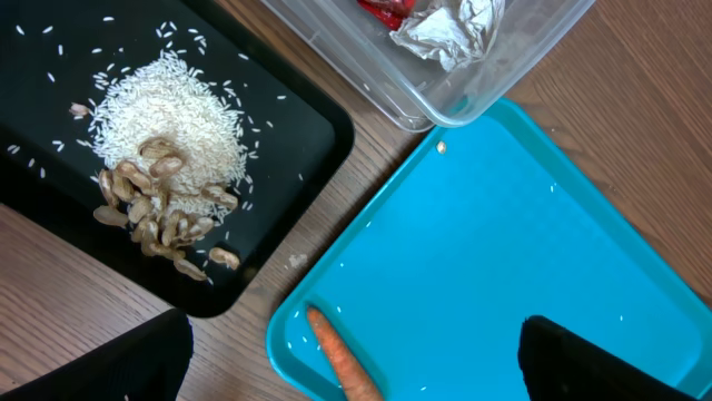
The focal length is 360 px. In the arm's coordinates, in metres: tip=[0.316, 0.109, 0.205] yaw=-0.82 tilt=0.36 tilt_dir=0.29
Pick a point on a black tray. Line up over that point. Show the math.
Black tray: pixel (305, 146)
Where the gripper would land: (314, 208)
Error right in the picture ≈ -0.007 m
Error up in the picture ≈ 0.051 m
Picture right, in the arm's axes = (cos(yaw), sin(yaw)) = (cos(-0.82), sin(-0.82)) = (0.682, -0.731)
Picture up, in the arm's axes = (-sin(yaw), cos(yaw)) = (0.731, 0.682)
Move = error right · picture right + error up · picture up = -0.007 · (0.682, -0.731) + 0.051 · (0.731, 0.682) = (0.033, 0.040) m
Target = tip + move = (0.316, 0.109) + (0.033, 0.040) = (0.349, 0.149) m
Distance to move = √(0.033² + 0.040²) = 0.052 m
Lined up to begin with (within 0.02 m)? 0.052 ≥ 0.02, so no
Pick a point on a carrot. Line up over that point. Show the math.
Carrot: pixel (357, 383)
Where the gripper would land: (314, 208)
Error right in the picture ≈ 0.036 m
Error up in the picture ≈ -0.147 m
Picture right, in the arm's axes = (cos(yaw), sin(yaw)) = (cos(-0.82), sin(-0.82)) = (0.682, -0.731)
Picture up, in the arm's axes = (-sin(yaw), cos(yaw)) = (0.731, 0.682)
Move = error right · picture right + error up · picture up = 0.036 · (0.682, -0.731) + (-0.147) · (0.731, 0.682) = (-0.083, -0.127) m
Target = tip + move = (0.316, 0.109) + (-0.083, -0.127) = (0.233, -0.018) m
Distance to move = √((-0.083)² + (-0.127)²) = 0.152 m
Lined up to begin with (within 0.02 m)? 0.152 ≥ 0.02, so no
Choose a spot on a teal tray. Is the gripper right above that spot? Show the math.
Teal tray: pixel (487, 243)
Where the gripper would land: (314, 208)
Error right in the picture ≈ 0.156 m
Error up in the picture ≈ -0.034 m
Picture right, in the arm's axes = (cos(yaw), sin(yaw)) = (cos(-0.82), sin(-0.82)) = (0.682, -0.731)
Picture up, in the arm's axes = (-sin(yaw), cos(yaw)) = (0.731, 0.682)
Move = error right · picture right + error up · picture up = 0.156 · (0.682, -0.731) + (-0.034) · (0.731, 0.682) = (0.082, -0.137) m
Target = tip + move = (0.316, 0.109) + (0.082, -0.137) = (0.398, -0.028) m
Distance to move = √(0.082² + (-0.137)²) = 0.160 m
Lined up (within 0.02 m)? 0.160 ≥ 0.02, so no
